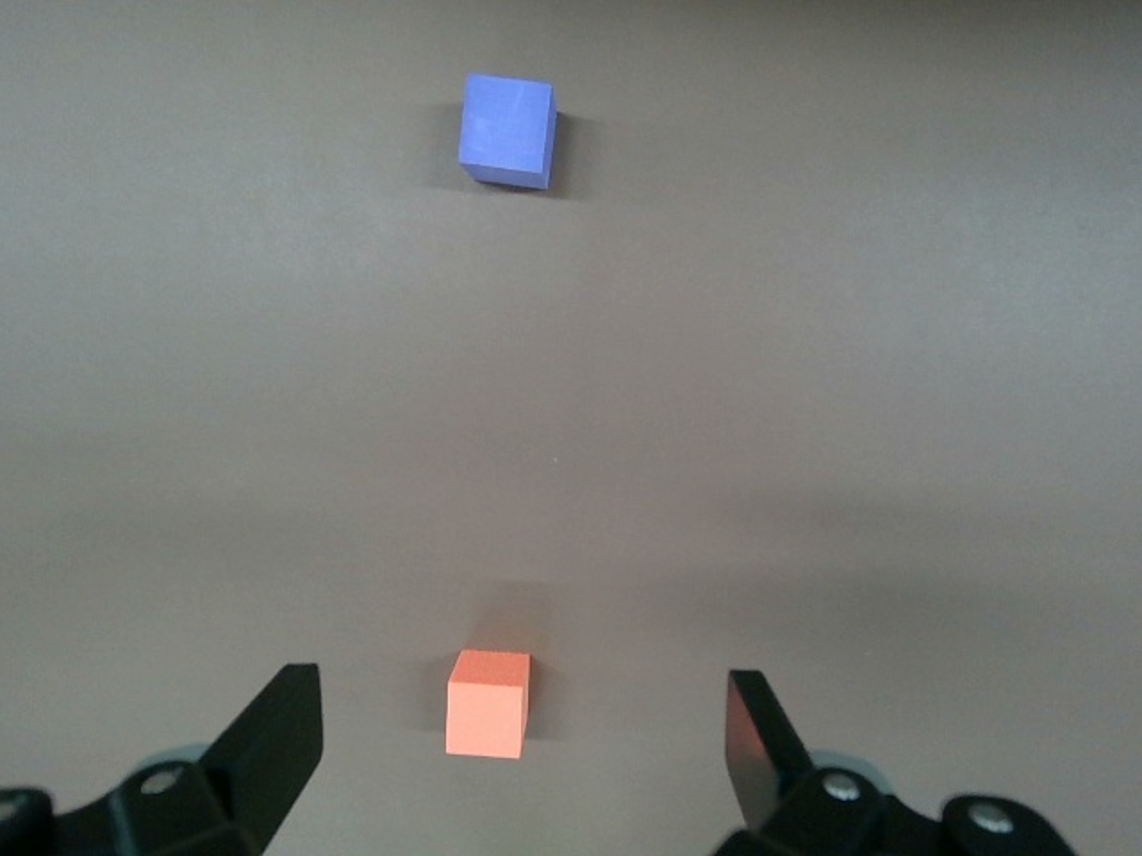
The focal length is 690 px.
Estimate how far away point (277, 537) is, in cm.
59.1
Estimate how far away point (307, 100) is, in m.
0.534
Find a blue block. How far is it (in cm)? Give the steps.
Position in the image: (509, 115)
Endpoints: (463, 126), (553, 137)
Size in pixels = sqrt((553 - 463)^2 + (137 - 126)^2) = 91 px
Physical size ≈ 6.3 cm
Distance from the camera = focal length * physical size / size in pixels = 690 * 6.3 / 91 = 47.8 cm
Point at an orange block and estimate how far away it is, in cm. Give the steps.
Position in the image: (489, 678)
Endpoints: (484, 754), (491, 651)
Size in pixels = sqrt((491 - 484)^2 + (754 - 651)^2) = 103 px
Physical size ≈ 8.1 cm
Distance from the camera = focal length * physical size / size in pixels = 690 * 8.1 / 103 = 54.3 cm
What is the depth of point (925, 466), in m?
0.568
